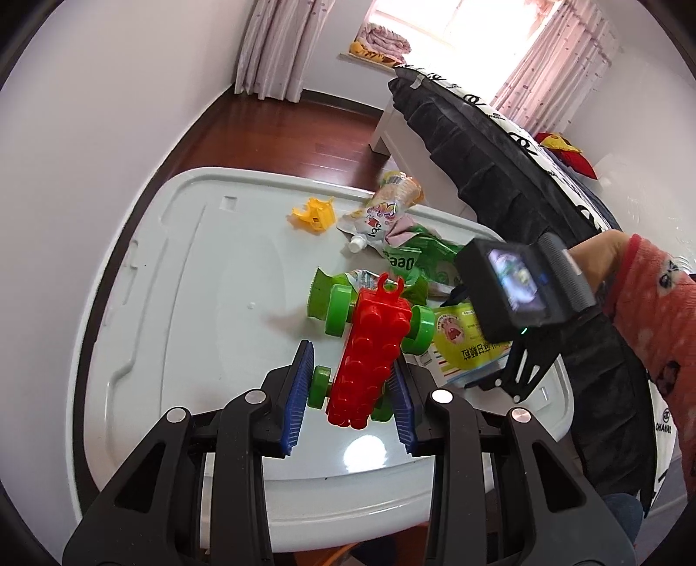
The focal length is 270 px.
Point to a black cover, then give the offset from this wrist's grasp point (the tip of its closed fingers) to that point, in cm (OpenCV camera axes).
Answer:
[500,166], offset (39.1, -34.0, 43.6)

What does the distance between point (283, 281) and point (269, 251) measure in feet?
0.141

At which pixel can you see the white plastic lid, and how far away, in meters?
(196, 283), 0.240 meters

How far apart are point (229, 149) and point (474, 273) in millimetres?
1216

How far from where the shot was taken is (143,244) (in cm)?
23.1

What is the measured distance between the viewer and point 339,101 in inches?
67.97

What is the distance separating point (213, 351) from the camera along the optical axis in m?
0.211

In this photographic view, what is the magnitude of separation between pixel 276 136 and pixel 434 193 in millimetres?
881

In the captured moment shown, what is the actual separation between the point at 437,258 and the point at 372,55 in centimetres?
197.6

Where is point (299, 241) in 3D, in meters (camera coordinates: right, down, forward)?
(-0.062, -0.051, 0.322)

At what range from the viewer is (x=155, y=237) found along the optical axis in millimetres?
243

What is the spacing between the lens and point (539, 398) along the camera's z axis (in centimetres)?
30.7

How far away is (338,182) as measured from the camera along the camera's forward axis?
1.127 meters

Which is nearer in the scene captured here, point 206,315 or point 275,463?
point 275,463

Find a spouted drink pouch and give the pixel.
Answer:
(383, 213)

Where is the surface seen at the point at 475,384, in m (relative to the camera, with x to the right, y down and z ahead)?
(0.139, 0.112, 0.259)

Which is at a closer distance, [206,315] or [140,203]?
[206,315]

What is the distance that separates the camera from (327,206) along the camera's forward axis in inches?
13.11

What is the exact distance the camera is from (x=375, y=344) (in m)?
0.094

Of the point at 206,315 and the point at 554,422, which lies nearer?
the point at 206,315
